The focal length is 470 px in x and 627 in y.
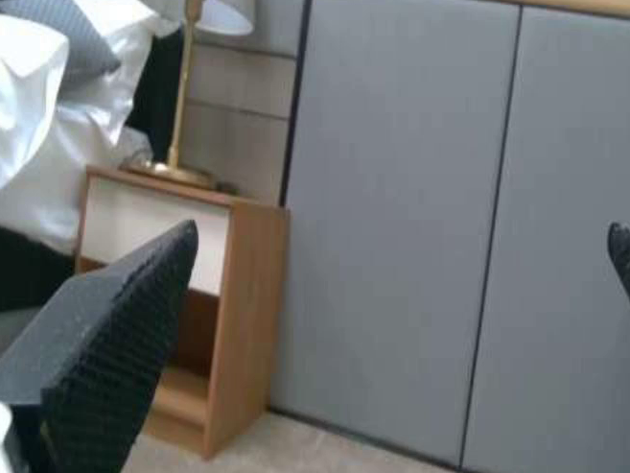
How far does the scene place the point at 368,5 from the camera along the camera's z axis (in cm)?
122.8

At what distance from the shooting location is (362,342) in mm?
1252

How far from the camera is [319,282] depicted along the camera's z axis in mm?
1289

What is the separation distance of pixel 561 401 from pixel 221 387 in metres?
0.81

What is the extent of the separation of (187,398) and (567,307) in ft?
3.04

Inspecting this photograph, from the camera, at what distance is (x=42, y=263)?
1.08 meters

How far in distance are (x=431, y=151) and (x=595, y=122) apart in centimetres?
39.0

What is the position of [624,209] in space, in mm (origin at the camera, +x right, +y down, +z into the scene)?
(727, -47, 1024)

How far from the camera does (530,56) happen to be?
1091 millimetres

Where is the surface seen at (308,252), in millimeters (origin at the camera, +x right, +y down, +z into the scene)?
(-15, 33, 1298)

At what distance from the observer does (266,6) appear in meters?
1.32

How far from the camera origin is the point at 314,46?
1280 millimetres

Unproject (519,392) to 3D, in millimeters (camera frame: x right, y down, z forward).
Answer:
(507, 291, 1117)

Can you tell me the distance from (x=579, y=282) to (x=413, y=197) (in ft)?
1.42

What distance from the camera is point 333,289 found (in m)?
1.28

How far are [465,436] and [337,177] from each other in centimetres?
60.5

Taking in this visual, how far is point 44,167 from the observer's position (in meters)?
1.05

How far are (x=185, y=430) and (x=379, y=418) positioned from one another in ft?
1.59
